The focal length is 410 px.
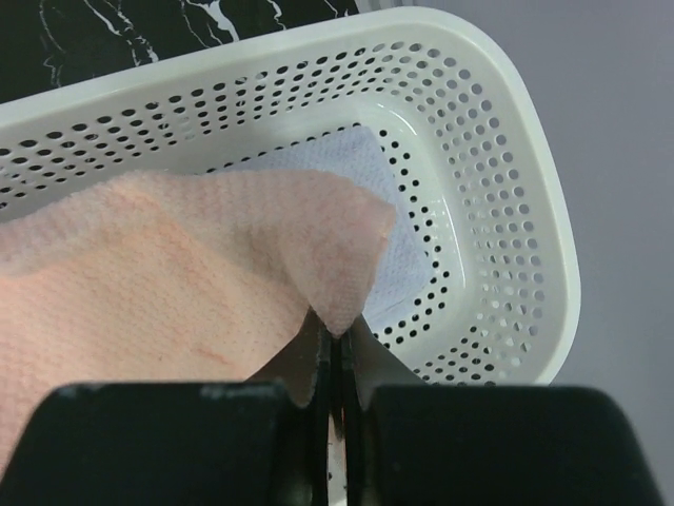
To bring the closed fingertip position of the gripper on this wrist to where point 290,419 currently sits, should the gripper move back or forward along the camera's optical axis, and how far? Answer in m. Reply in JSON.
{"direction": "back", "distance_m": 0.107}

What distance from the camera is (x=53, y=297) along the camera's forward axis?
0.556ft

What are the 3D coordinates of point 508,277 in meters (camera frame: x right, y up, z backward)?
(0.119, -0.014, -0.293)

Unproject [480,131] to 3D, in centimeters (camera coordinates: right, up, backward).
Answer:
(9.2, 8.3, -27.0)

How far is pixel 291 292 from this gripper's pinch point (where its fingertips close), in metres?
0.023

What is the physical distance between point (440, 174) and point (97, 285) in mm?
235

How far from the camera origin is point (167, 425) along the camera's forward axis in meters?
0.032

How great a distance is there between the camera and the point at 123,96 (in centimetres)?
18.6

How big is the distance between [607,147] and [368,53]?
0.778ft

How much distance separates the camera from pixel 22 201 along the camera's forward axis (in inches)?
9.18

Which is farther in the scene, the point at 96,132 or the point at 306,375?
the point at 96,132

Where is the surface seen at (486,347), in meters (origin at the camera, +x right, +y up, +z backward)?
(0.102, -0.063, -0.290)

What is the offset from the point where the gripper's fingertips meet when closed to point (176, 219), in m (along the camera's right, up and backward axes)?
(-0.066, 0.035, -0.020)

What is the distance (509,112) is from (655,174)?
20.9 cm

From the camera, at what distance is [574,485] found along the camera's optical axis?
0.096 ft

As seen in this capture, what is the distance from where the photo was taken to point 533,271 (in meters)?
0.271

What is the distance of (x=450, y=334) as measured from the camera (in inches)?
12.49

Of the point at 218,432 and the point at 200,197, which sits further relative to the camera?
the point at 200,197

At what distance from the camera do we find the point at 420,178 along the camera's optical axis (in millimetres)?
309

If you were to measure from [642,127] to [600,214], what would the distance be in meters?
0.091

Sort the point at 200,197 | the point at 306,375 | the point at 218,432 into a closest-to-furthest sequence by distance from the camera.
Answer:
the point at 218,432, the point at 306,375, the point at 200,197

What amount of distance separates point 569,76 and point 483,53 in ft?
0.505

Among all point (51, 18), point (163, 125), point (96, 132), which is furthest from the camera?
point (51, 18)

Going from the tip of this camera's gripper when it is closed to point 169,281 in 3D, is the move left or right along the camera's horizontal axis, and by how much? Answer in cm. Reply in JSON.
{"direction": "left", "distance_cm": 7.3}

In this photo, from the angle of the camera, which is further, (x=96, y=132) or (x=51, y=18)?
(x=51, y=18)

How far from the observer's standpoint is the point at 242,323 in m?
0.176

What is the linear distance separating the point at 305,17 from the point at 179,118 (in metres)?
0.131
